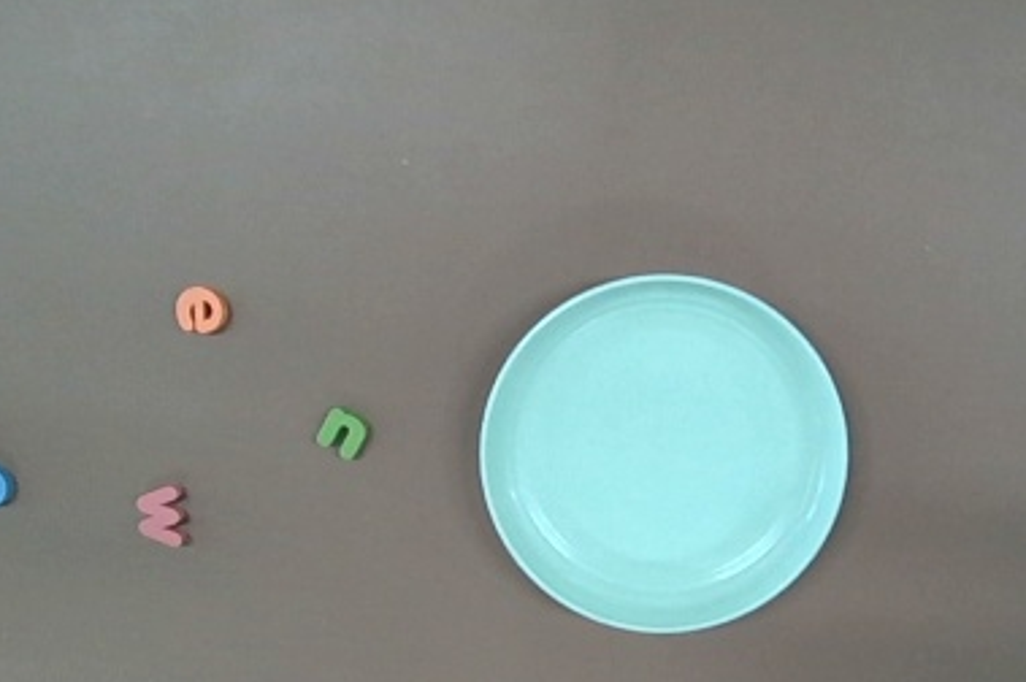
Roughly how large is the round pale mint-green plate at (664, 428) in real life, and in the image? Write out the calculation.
True size ≈ 19.7 cm
Edge pixels: (480, 454), (845, 454)
Apparent size = 845 − 480 = 365 px
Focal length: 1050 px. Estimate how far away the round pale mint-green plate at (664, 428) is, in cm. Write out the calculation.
Depth = focal length × true size ÷ apparent size = 1050 × 19.7 ÷ 365 = 56.7 cm
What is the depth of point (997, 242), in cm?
55.8
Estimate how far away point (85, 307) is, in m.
0.577
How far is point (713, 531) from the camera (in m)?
0.592
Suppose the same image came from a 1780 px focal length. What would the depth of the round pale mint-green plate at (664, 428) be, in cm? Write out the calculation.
Depth = focal length × true size ÷ apparent size = 1780 × 19.7 ÷ 365 = 96.1 cm
